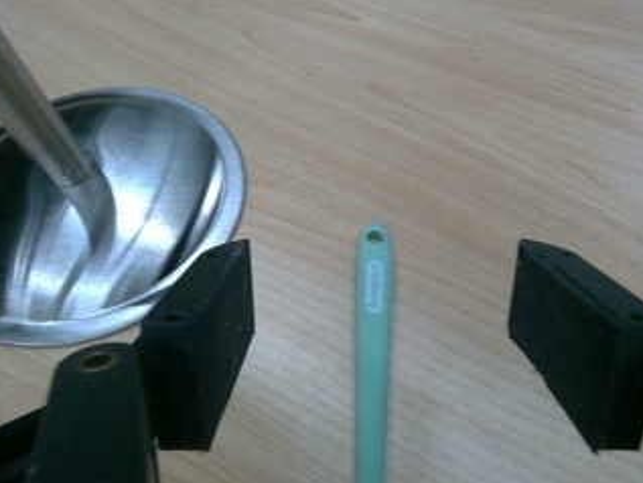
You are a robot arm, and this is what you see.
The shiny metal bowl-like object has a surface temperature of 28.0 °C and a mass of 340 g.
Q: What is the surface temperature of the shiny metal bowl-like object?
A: 28.0 °C
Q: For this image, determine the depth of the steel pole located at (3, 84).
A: 15.5 cm
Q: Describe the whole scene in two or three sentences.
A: Two black gripper jaws are open above a light wood-grain surface. Between them lies a slim mint-green handle with a hole at its end and a pale label. To the left is a shiny metal bowl-like object with a metal rod over it.
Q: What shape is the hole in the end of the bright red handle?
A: Round, but the handle is mint green
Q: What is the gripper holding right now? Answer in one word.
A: Nothing
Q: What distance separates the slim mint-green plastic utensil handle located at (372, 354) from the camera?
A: 17.2 cm
